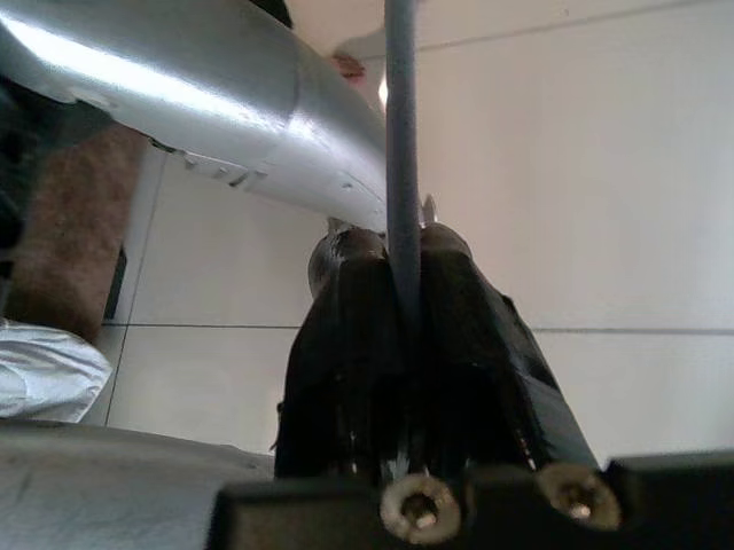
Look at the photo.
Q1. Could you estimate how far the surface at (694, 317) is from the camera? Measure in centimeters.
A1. About 64.0 cm.

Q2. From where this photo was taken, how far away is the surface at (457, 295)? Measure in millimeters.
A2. About 67 mm.

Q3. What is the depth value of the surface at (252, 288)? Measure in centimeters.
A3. About 83.2 cm.

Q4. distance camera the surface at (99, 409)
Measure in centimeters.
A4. About 86.8 cm.

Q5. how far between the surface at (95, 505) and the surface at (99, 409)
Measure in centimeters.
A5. About 85.6 cm.

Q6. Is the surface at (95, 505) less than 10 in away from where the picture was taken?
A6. Yep.

